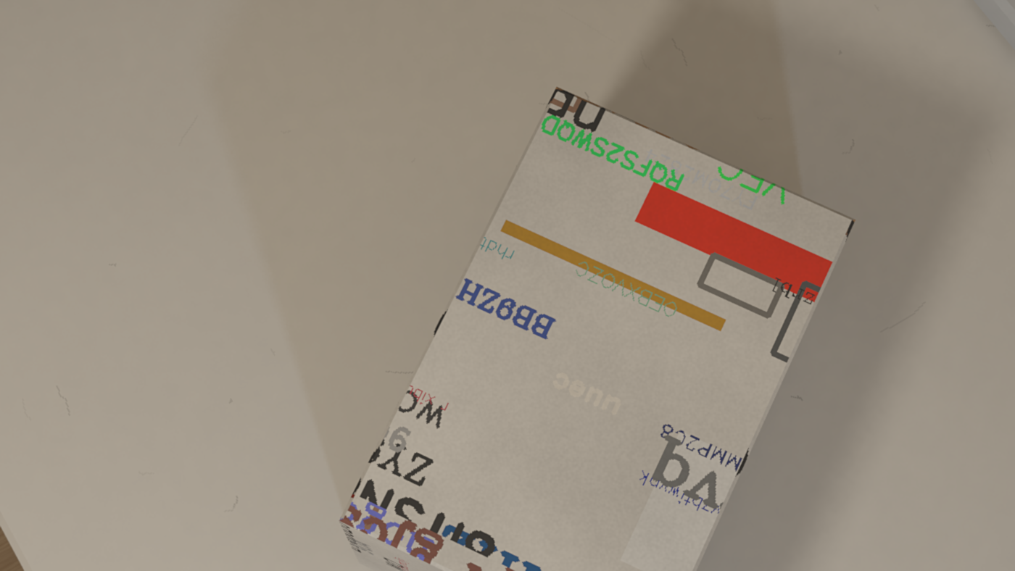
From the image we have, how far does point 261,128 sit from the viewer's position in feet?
1.90

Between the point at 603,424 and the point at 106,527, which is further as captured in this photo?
the point at 106,527

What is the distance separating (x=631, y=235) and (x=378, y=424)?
0.316 ft

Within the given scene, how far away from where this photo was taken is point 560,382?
1.607ft

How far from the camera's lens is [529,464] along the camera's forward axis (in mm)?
485

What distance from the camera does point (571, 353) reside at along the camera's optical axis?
1.613 ft

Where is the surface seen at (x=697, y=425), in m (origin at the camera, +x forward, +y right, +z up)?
(0.487, 0.043, -0.032)

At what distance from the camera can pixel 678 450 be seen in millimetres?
486

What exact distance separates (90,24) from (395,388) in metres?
0.13

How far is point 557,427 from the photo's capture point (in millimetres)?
487

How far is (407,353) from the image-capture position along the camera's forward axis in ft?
1.84

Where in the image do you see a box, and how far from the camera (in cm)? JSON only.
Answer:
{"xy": [597, 360], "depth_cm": 49.1}

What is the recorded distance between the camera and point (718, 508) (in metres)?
0.48

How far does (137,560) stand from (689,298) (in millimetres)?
159

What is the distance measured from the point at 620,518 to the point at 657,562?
0.042 feet

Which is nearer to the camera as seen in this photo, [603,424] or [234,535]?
[603,424]

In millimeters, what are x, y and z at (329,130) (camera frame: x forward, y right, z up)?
(578, -48, 42)
